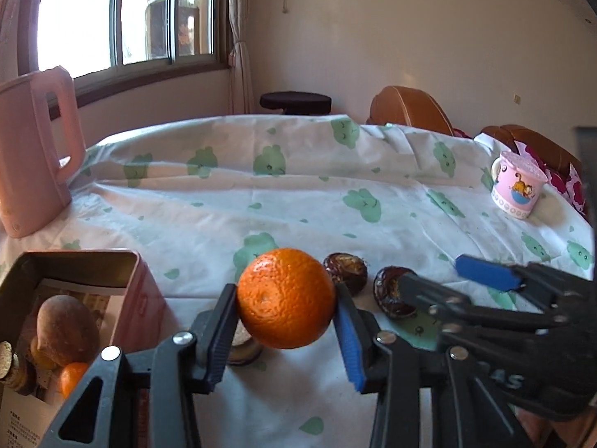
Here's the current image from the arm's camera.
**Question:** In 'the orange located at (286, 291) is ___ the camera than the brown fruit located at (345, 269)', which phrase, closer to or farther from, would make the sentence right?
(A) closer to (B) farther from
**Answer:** (A) closer to

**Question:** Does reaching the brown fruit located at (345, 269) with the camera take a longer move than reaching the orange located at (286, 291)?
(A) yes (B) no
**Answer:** (A) yes

